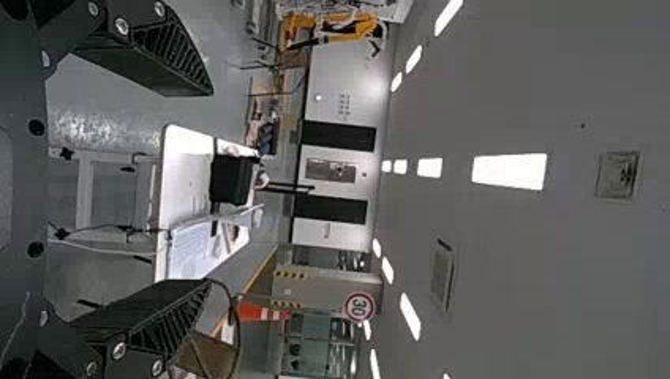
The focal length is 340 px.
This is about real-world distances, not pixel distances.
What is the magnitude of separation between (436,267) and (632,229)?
2946 mm

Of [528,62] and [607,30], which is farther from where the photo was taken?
[528,62]

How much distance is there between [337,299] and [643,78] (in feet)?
23.647

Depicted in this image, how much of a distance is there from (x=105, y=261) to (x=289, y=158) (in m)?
7.305

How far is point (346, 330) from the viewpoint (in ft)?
33.368

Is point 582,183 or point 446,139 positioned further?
point 446,139

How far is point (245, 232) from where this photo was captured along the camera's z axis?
2.104m

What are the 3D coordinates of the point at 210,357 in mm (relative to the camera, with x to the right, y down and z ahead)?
(-759, 1035, 2070)

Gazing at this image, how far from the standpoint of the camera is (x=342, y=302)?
7.998 metres

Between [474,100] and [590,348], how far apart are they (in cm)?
280.7

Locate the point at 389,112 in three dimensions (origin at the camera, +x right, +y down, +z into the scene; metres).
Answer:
(1.424, -1.991, 9.021)

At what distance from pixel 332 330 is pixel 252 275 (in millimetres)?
4956

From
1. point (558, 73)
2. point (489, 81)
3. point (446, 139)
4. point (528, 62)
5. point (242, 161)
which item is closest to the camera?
point (242, 161)

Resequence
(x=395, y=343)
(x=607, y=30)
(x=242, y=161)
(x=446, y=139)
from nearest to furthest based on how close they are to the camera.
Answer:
(x=242, y=161)
(x=607, y=30)
(x=446, y=139)
(x=395, y=343)

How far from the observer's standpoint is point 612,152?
6.047 feet

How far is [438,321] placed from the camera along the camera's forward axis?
425.1 centimetres

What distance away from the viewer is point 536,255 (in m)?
2.417

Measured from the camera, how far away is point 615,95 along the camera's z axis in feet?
6.153

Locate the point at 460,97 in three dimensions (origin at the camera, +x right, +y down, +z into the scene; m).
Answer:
(1.613, -1.178, 4.396)

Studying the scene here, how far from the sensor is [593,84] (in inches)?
80.80

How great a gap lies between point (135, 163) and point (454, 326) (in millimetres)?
3626

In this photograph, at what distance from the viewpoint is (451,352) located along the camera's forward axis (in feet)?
12.315

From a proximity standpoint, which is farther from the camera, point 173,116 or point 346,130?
point 346,130
